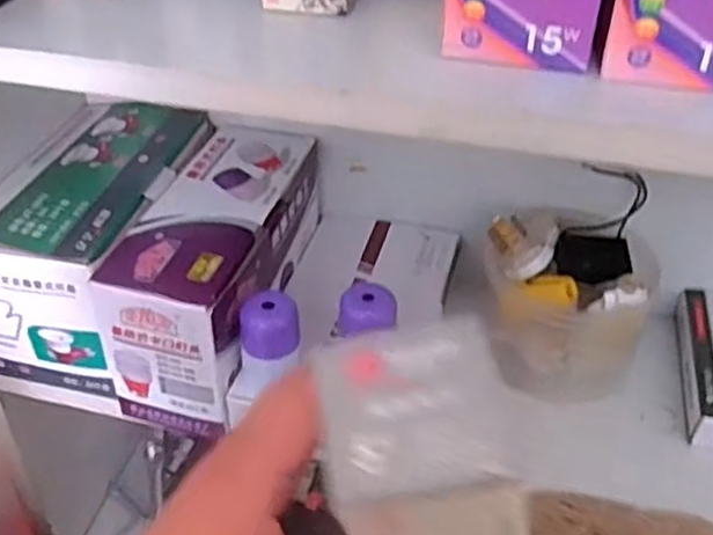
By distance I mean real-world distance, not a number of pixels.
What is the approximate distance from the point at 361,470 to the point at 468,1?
0.236 metres

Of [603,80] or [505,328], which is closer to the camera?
[603,80]

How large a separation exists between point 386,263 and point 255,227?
12.7 cm

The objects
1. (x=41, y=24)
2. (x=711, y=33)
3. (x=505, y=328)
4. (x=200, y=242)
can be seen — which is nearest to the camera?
(x=711, y=33)

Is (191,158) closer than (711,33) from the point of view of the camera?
No

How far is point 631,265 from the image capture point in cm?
52.9

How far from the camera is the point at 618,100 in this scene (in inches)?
14.08

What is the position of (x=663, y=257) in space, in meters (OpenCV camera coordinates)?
(0.237, -0.009, 0.600)

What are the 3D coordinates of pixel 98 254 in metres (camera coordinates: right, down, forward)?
(-0.162, -0.009, 0.482)

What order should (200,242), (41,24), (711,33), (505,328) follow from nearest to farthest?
(711,33)
(41,24)
(200,242)
(505,328)

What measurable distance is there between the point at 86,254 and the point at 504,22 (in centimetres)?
29.0

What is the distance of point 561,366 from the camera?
525 mm

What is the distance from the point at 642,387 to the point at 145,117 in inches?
16.76

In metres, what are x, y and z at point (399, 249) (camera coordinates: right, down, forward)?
(0.034, -0.015, 0.604)

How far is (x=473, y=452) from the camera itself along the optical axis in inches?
8.11

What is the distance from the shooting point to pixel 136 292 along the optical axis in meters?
0.463

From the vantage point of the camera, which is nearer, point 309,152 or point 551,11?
point 551,11

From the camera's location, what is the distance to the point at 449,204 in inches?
23.93

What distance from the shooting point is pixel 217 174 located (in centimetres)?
55.4

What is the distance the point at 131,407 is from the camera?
0.537 metres

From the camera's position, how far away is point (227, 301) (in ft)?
1.523

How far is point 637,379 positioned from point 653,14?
1.020 feet

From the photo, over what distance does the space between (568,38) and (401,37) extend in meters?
0.128
